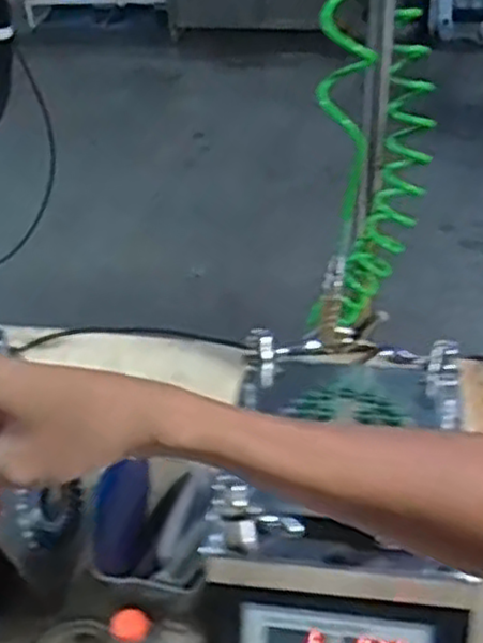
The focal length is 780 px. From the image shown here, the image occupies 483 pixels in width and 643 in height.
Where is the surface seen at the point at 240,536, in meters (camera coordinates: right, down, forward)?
(0.000, 0.173, 0.651)

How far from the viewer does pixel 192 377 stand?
1149 mm

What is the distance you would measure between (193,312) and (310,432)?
2.077m

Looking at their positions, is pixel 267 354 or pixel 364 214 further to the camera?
pixel 364 214

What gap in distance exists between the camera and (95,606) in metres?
0.903

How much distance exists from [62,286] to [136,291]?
0.230 m

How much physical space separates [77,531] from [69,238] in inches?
68.06

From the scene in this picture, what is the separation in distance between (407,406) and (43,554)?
410 millimetres

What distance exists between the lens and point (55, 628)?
2.827 feet

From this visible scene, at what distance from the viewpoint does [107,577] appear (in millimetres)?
816

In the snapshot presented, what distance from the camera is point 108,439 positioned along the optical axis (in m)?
0.378

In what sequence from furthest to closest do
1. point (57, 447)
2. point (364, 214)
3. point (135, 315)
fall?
point (135, 315) → point (364, 214) → point (57, 447)

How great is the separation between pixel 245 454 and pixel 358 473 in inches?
2.29

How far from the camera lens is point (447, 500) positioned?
1.324 ft

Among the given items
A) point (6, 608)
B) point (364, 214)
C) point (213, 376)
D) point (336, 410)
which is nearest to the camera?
point (336, 410)

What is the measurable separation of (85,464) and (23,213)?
1894 millimetres

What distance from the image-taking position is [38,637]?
0.858m

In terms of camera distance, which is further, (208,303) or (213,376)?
(208,303)

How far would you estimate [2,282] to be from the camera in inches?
90.99

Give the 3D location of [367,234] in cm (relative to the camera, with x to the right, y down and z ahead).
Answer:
(16.5, -11.4, 100.2)

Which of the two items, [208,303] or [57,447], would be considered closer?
[57,447]

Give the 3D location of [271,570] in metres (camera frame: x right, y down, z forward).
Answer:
(0.025, 0.199, 0.648)

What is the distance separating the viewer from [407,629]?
2.127ft
